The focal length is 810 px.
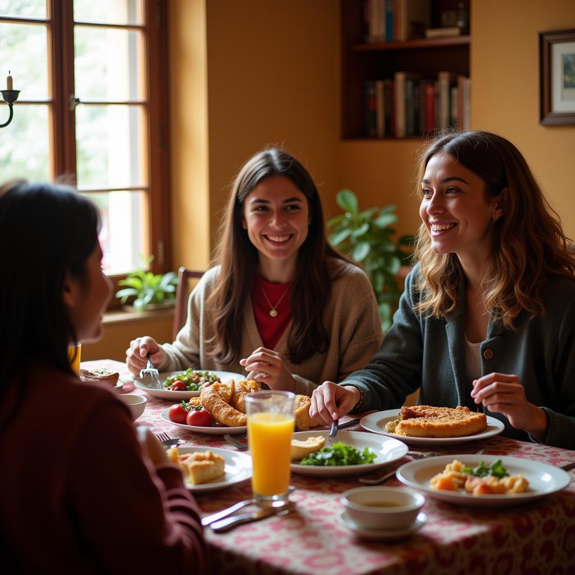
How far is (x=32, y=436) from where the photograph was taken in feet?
3.45

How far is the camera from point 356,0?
4484mm

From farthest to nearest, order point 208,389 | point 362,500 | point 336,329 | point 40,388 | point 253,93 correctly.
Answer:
point 253,93
point 336,329
point 208,389
point 362,500
point 40,388

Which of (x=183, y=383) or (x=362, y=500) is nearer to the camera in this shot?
(x=362, y=500)

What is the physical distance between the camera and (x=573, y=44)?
349 cm

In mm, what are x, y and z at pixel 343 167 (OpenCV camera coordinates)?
(318, -682, 4629)

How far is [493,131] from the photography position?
3803 mm

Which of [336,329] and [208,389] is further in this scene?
[336,329]

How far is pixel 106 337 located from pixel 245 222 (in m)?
1.39

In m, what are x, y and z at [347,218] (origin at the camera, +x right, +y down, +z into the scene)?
(0.31, -0.35, 4.14)

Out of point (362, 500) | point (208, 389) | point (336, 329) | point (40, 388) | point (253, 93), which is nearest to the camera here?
point (40, 388)

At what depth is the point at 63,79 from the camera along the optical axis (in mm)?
3709

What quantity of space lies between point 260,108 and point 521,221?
7.72ft

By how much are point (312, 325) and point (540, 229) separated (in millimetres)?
727

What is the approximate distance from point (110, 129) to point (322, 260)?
1825 millimetres

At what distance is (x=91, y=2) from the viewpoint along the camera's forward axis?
380 cm

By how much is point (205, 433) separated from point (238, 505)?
0.46 metres

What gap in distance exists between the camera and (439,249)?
81.6 inches

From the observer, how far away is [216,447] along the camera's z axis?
5.50ft

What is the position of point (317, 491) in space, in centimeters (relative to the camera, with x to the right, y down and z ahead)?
(5, 36, 144)

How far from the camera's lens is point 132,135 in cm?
405

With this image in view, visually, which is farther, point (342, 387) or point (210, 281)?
point (210, 281)

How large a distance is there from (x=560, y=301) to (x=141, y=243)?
103 inches
